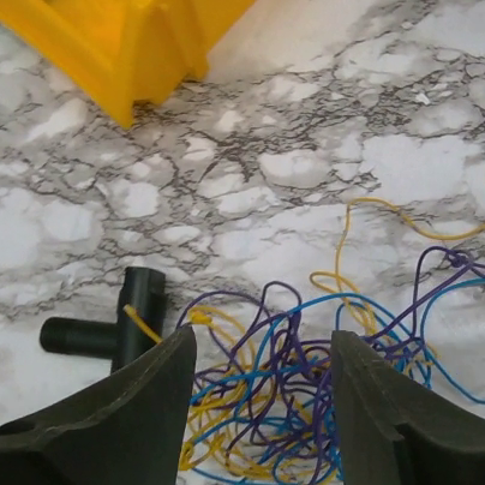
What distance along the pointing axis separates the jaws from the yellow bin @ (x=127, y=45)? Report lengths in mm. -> around 140 mm
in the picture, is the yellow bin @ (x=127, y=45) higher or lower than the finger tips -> higher
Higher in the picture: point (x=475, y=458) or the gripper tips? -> the gripper tips
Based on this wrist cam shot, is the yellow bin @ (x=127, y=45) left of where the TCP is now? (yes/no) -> yes
